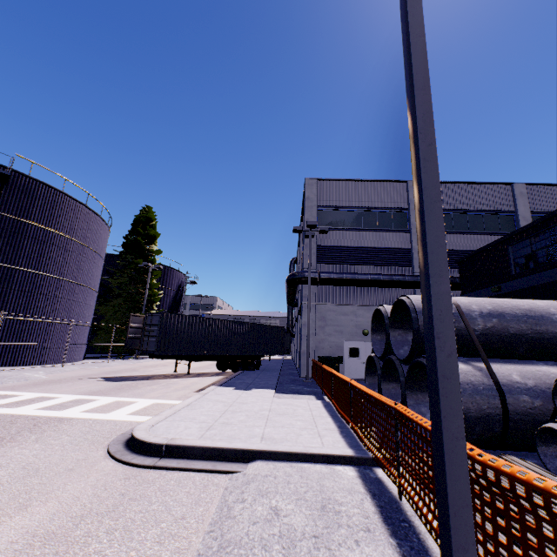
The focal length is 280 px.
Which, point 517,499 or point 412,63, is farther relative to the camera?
point 412,63

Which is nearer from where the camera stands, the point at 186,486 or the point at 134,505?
the point at 134,505

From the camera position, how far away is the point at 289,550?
2.89m

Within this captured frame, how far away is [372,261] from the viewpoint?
814 inches

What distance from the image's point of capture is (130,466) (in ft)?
16.0

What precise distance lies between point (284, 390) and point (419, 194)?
12.2m

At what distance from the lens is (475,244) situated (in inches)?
817

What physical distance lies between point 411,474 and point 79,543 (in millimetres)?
3984

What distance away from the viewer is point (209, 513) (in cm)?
364

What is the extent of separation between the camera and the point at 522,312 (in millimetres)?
7543

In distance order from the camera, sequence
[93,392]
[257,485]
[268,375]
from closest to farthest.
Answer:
[257,485], [93,392], [268,375]

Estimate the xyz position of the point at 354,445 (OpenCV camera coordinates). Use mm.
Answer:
(1559, 3413, 5703)

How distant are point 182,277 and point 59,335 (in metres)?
23.1

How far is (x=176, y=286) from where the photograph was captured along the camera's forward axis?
41.1m

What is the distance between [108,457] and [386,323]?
842 centimetres

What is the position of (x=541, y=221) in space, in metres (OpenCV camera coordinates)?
(11.08, -2.40, 11.72)

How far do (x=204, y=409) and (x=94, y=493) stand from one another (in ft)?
13.9

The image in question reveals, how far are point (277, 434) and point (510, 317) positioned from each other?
268 inches

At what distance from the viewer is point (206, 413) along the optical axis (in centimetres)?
763

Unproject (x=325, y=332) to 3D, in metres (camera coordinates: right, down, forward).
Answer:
(3.28, 3.77, 19.59)

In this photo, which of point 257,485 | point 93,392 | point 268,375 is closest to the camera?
point 257,485

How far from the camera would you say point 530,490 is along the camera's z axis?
1.92 metres
